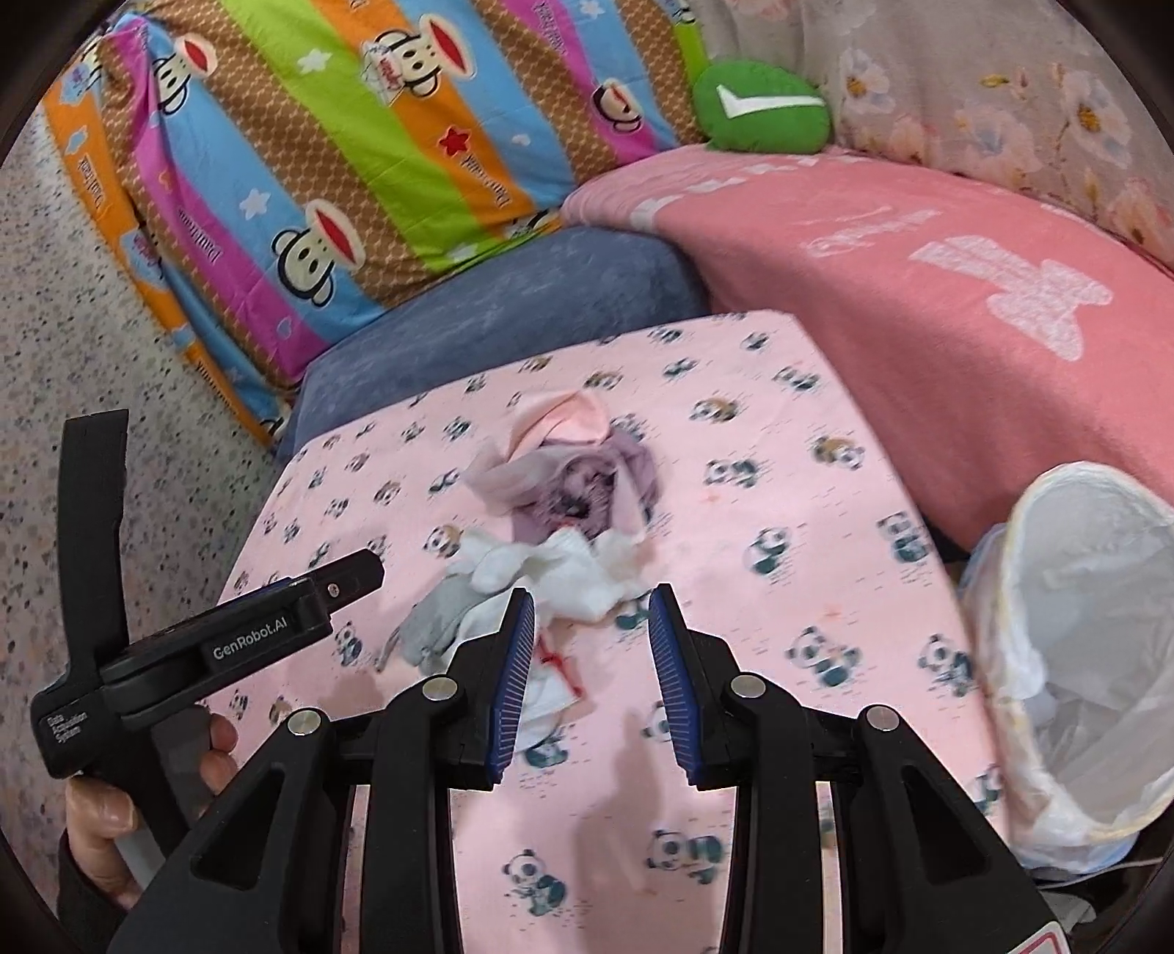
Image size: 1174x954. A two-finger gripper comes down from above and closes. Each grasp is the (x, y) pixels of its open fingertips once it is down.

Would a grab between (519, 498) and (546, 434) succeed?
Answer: No

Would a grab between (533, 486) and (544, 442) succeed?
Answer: Yes

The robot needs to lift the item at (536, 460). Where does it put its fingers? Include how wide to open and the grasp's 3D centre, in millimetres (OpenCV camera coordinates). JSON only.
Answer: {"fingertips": [[565, 501], [572, 436]], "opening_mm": 55, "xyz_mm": [-12, -17, 273]}

